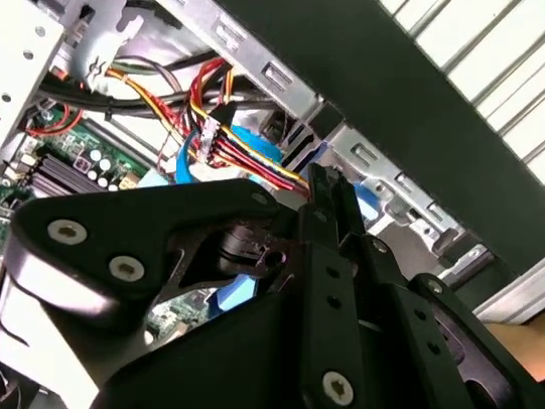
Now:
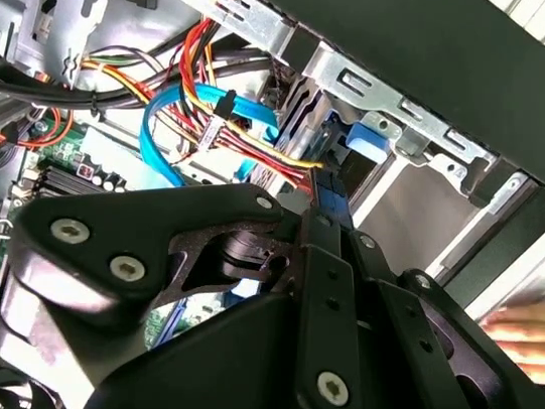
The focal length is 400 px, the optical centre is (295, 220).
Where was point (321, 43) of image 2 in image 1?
[344, 120]
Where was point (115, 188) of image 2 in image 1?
[109, 185]
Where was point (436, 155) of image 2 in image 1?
[417, 219]
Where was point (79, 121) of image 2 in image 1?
[84, 116]
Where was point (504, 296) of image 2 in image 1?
hidden
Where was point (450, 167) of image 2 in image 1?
[427, 230]
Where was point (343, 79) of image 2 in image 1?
[355, 150]
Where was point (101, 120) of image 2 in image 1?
[106, 119]
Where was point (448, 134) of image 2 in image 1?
[431, 206]
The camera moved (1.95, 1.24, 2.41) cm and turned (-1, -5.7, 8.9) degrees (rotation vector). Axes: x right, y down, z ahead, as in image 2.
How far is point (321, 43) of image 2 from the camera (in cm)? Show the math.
Match in image 1: (344, 120)
Lens distortion: small
Without the rotation = (344, 120) rotated by (1, 5.7, -8.9) degrees = (368, 101)
Parallax in y = 101 - 43 = 58 px
Pixels from centre = 101 - 220 = -119 px
Depth = (focal length × move down - pixels from centre × move ahead) / parallax = (400 × 1.24 - (-119) × 2.41) / 58 = (496 - (-286.79)) / 58 = 782.79 / 58 = 13.5 cm
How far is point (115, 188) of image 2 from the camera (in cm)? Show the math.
Match in image 1: (109, 185)
Lens distortion: small
Without the rotation = (109, 185) rotated by (1, 5.7, -8.9) degrees = (152, 205)
Parallax in x = 152 - 115 = 37 px
Pixels from centre = 152 - 295 = -143 px
Depth = (focal length × move right - pixels from centre × move ahead) / parallax = (400 × 1.95 - (-143) × 2.41) / 37 = (780 - (-344.63)) / 37 = 1124.63 / 37 = 30.4 cm
